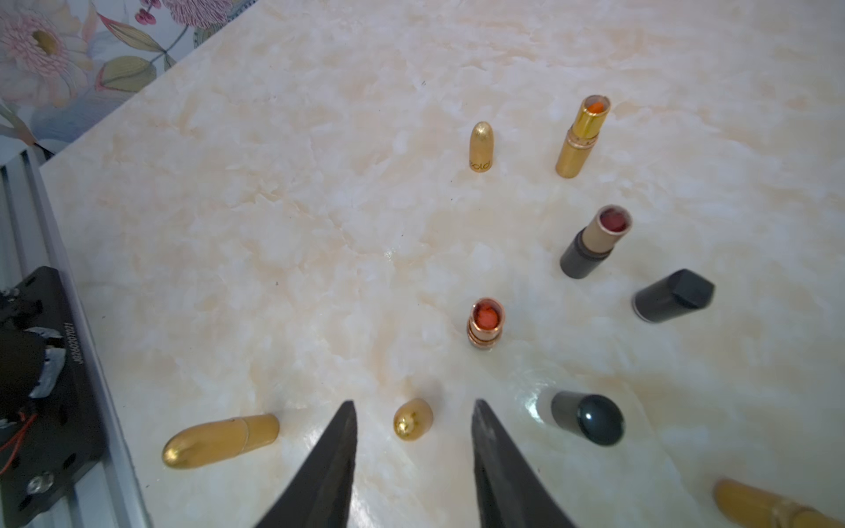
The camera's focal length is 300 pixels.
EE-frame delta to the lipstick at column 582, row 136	4.3in to the right, 2.6in up, 5.6in forward
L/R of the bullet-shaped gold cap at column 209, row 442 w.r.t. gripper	left
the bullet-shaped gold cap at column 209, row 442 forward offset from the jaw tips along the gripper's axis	1.1in
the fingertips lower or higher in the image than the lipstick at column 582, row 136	lower
